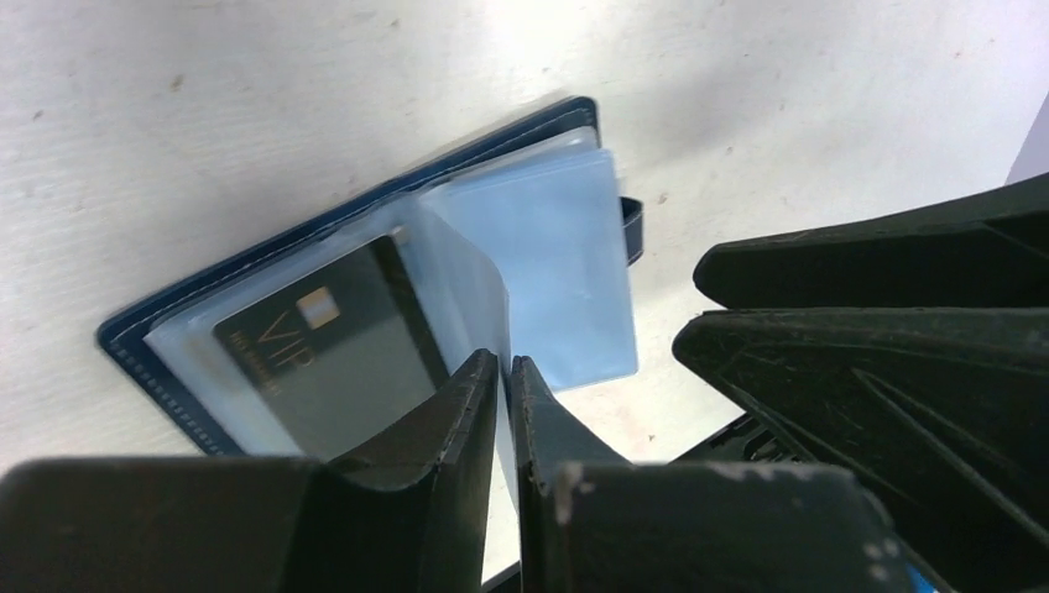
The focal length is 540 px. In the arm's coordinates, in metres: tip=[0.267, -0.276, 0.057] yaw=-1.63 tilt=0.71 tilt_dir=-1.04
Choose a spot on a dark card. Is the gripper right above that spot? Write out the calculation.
Dark card: pixel (329, 345)
Going straight down, the gripper lands at: (443, 310)
Error right in the image ≈ -0.037 m
Error up in the image ≈ -0.001 m
Image right, in the arm's axes = (cos(yaw), sin(yaw)) = (cos(-1.63), sin(-1.63)) = (-0.059, -0.998)
Image up, in the arm's axes = (-sin(yaw), cos(yaw)) = (0.998, -0.059)
Move = error right × image right + error up × image up = -0.037 × (-0.059, -0.998) + (-0.001) × (0.998, -0.059) = (0.001, 0.037) m
Goal = tip + move = (0.267, -0.276) + (0.001, 0.037) = (0.268, -0.239) m
Length of the move = √(0.001² + 0.037²) = 0.037 m
Lined up (within 0.02 m)? 0.037 ≥ 0.02, so no
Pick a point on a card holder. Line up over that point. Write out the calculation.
Card holder: pixel (569, 116)
Going straight down, the gripper lands at: (443, 310)
Error right in the image ≈ 0.058 m
Error up in the image ≈ 0.054 m
Image right, in the arm's axes = (cos(yaw), sin(yaw)) = (cos(-1.63), sin(-1.63)) = (-0.059, -0.998)
Image up, in the arm's axes = (-sin(yaw), cos(yaw)) = (0.998, -0.059)
Move = error right × image right + error up × image up = 0.058 × (-0.059, -0.998) + 0.054 × (0.998, -0.059) = (0.050, -0.061) m
Goal = tip + move = (0.267, -0.276) + (0.050, -0.061) = (0.317, -0.337) m
Length of the move = √(0.050² + (-0.061)²) = 0.079 m
Lined up before moving (within 0.02 m)? 0.079 ≥ 0.02, so no
